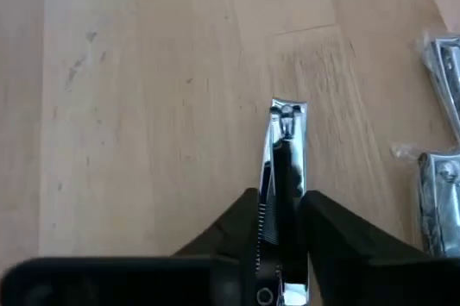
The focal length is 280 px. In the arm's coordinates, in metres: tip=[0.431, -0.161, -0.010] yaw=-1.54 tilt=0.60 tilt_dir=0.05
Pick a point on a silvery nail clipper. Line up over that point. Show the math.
Silvery nail clipper: at (283, 159)
Going straight down, the gripper lands at: (279, 199)
Offset right in the picture ≈ 0.000 m
Offset up in the picture ≈ 0.012 m
Picture right, in the arm's axes = (cos(yaw), sin(yaw)) = (cos(-1.54), sin(-1.54)) = (0.031, -1.000)
Picture up, in the arm's axes = (-sin(yaw), cos(yaw)) = (1.000, 0.031)
Move = offset right × picture right + offset up × picture up = 0.000 × (0.031, -1.000) + 0.012 × (1.000, 0.031) = (0.012, 0.000) m
Target = tip + move = (0.431, -0.161) + (0.012, 0.000) = (0.443, -0.161) m
Distance to move = √(0.012² + 0.000²) = 0.012 m
Lined up to begin with (within 0.02 m)? 0.012 < 0.02, so yes
